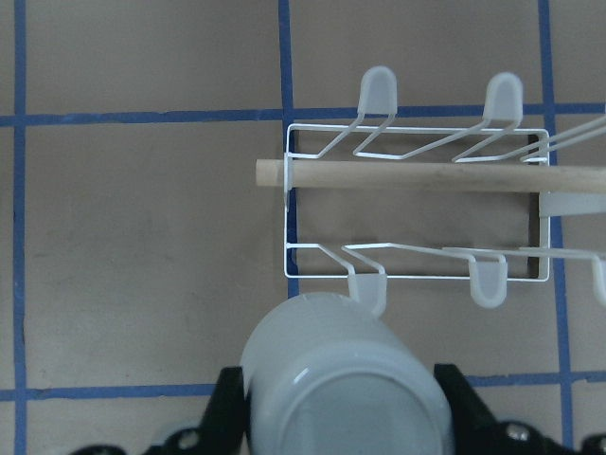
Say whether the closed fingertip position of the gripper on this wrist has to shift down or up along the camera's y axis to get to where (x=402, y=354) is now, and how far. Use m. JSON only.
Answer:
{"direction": "up", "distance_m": 0.019}

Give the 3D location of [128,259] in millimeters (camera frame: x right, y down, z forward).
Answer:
(-158, 30, 384)

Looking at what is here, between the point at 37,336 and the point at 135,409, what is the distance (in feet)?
0.352

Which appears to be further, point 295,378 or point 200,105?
point 200,105

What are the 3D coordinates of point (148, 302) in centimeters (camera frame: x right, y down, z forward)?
(-14.0, 6.8, 38.3)

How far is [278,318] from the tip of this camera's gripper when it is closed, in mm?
38

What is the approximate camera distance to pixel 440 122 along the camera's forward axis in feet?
1.290

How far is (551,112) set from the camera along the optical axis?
1.297 ft

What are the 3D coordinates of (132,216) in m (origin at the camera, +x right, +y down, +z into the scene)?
(-0.155, -0.007, 0.385)

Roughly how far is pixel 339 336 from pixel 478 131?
0.306 meters

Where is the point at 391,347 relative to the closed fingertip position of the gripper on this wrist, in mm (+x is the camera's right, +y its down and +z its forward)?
(16, -21, -20)

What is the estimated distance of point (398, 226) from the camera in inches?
15.32

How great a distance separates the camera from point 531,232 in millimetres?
391

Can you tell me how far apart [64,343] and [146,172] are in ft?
0.542

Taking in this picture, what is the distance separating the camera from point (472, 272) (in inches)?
9.26

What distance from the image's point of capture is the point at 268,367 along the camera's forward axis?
147 millimetres

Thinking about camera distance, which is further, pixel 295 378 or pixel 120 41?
pixel 120 41

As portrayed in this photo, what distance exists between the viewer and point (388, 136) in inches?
15.44

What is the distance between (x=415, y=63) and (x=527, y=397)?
0.314 m

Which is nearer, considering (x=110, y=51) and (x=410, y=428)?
(x=410, y=428)

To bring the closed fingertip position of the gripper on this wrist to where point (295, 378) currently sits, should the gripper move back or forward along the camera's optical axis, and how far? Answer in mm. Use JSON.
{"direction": "back", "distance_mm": 29}

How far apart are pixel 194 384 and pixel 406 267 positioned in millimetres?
212

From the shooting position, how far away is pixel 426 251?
1.276ft

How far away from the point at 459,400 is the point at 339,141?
29.0 cm

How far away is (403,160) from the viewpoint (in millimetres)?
392
